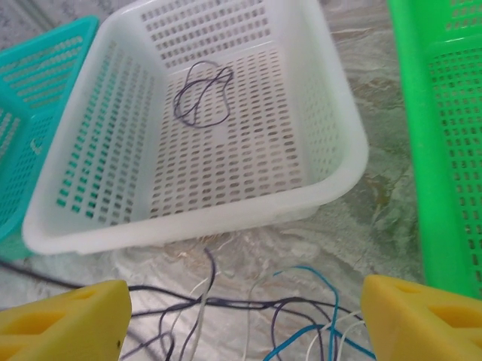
Can you tell me if the green basket located at (437, 31) is right or left of the white basket located at (131, 177) in this shot?
right
Up or down in the image: which way must the white basket located at (131, 177) move to reach the green basket located at (437, 31)?
up
Would the gripper's fingertips be past the green basket located at (437, 31) after a 30 inches push forward?
yes
